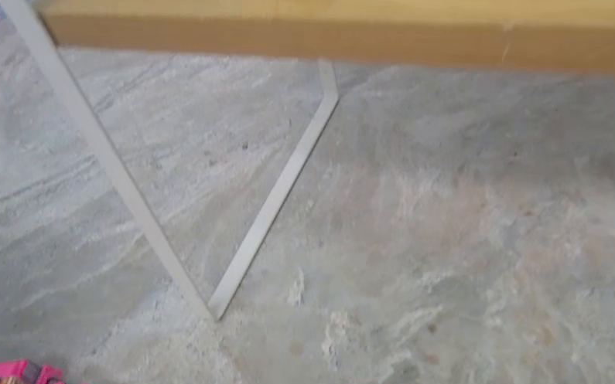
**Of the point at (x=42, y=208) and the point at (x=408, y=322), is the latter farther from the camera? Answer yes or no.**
no

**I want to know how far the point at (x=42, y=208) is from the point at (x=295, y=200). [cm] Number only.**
19

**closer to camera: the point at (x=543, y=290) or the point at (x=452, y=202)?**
point at (x=543, y=290)

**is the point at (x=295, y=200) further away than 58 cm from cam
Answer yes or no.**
no

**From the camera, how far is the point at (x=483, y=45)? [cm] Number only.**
13

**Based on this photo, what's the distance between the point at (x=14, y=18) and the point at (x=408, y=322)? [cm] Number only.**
20

